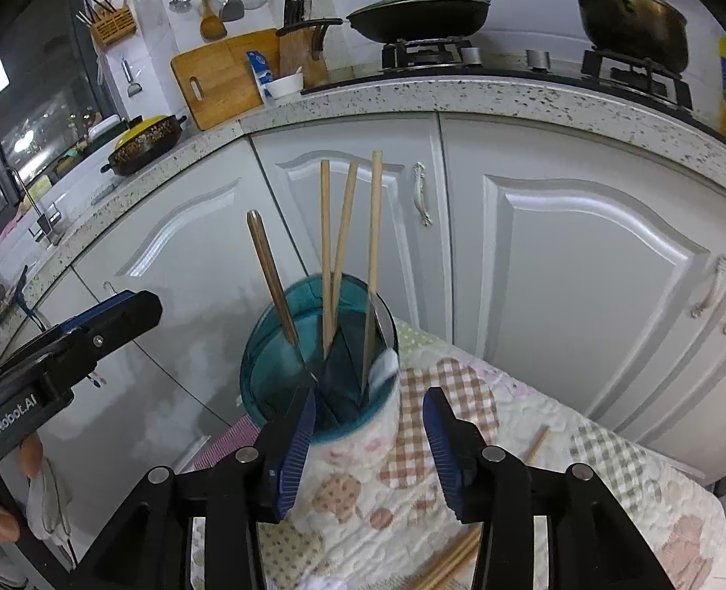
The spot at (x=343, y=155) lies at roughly 48 cm from the camera.
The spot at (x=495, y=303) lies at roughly 50 cm from the camera.
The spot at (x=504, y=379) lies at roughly 28 cm from the camera.
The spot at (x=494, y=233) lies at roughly 41 cm from the camera.
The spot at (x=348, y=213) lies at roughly 21 cm from the camera.
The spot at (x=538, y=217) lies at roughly 34 cm from the camera.
